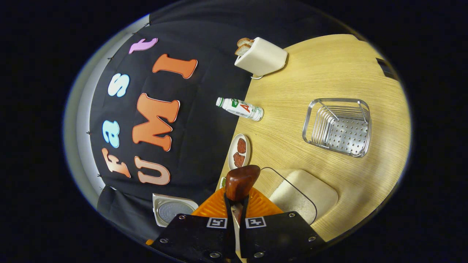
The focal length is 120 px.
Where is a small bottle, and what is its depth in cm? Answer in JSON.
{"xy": [239, 108], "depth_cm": 38.9}
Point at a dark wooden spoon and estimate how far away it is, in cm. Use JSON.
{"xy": [239, 182], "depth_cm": 8.8}
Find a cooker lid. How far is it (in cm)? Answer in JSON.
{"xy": [172, 208], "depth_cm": 37.2}
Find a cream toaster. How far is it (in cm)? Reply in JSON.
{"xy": [260, 56], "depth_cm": 30.0}
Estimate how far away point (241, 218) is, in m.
0.068
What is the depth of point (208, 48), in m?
0.522
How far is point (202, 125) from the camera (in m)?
0.687
